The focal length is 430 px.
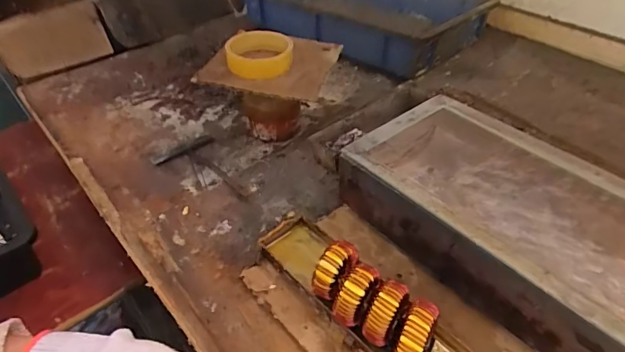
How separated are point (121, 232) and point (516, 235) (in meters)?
0.422

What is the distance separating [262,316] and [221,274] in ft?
0.216

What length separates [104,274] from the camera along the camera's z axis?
578mm

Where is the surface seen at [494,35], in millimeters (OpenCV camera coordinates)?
(360, -278, 846)

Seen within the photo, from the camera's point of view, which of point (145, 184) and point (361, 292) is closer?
point (361, 292)

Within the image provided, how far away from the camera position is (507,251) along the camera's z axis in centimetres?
33.9

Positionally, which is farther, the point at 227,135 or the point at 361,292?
the point at 227,135

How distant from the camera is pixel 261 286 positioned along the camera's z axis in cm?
41.2

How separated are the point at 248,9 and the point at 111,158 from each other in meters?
0.463

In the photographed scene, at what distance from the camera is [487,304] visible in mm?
365

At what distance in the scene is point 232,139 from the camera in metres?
0.643

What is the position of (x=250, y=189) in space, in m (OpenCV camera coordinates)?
(-0.075, 0.016, 0.519)

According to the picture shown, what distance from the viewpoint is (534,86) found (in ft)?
2.292

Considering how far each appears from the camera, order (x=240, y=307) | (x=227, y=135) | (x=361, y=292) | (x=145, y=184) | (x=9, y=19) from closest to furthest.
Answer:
(x=361, y=292) < (x=240, y=307) < (x=145, y=184) < (x=227, y=135) < (x=9, y=19)

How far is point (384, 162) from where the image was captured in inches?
16.73

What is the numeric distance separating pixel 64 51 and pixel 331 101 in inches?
29.52

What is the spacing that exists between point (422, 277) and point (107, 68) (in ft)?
2.247

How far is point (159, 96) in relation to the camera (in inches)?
28.69

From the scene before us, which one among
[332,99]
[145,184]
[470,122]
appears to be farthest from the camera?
[332,99]

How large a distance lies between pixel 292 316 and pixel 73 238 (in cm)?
42.8

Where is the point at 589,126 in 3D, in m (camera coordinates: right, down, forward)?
(0.396, -0.071, 0.611)

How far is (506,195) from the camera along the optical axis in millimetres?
388

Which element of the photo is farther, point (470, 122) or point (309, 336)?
point (470, 122)
